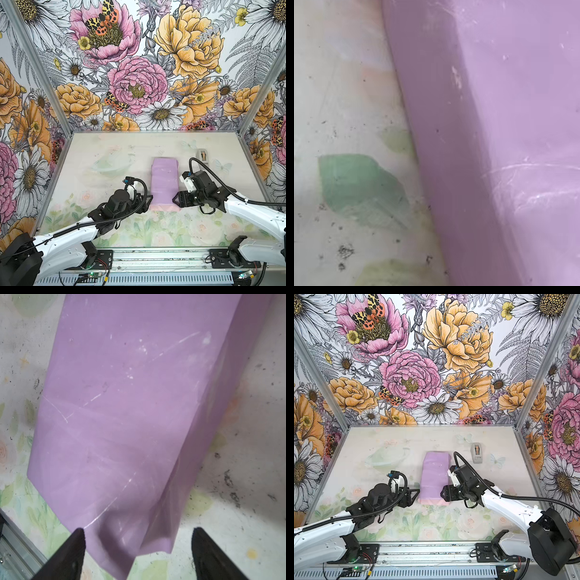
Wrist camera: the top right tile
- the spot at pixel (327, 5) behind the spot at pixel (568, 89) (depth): 7.2 centimeters
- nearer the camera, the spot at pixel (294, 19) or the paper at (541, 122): The paper at (541, 122)
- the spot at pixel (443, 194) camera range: 20.3 centimeters
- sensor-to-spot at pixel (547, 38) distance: 19.0 centimeters
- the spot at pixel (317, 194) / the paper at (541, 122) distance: 10.9 centimeters
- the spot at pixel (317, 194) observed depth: 21.2 centimeters
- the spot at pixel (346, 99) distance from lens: 23.4 centimeters
